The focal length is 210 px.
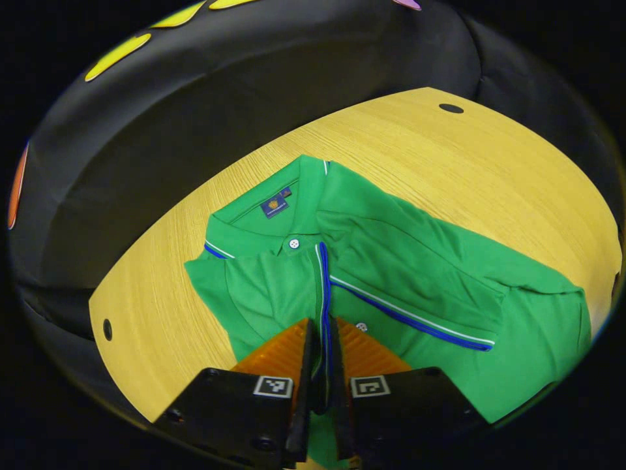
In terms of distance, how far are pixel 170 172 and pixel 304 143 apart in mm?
202

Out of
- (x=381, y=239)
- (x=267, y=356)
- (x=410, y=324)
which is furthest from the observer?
(x=381, y=239)

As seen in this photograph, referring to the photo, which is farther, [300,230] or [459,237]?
[300,230]

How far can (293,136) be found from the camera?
29.6 cm

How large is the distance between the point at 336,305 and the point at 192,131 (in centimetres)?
28.0

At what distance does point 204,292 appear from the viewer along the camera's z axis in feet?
0.581

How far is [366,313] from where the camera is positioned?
0.443ft

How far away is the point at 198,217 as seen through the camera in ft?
0.871

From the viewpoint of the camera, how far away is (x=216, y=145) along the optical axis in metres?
0.239

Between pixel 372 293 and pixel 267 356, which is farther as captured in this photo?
pixel 372 293

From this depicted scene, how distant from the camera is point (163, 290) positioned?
21.9 centimetres

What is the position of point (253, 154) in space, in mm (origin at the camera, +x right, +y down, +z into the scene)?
(-96, -143, 294)

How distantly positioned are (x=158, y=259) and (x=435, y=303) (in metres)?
0.352

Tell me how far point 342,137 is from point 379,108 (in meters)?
0.130

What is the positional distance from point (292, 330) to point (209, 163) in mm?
263

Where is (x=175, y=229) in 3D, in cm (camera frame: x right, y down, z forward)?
(-21.6, -1.0, 27.2)

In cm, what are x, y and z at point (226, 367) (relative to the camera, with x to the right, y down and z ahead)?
(-8.6, 14.3, 14.6)

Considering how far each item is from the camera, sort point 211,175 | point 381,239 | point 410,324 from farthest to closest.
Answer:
point 211,175 > point 381,239 > point 410,324

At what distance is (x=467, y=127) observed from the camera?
219mm

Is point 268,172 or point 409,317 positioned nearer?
point 409,317

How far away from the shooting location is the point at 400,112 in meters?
0.274

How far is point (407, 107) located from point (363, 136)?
14.6cm

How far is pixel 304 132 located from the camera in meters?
0.295
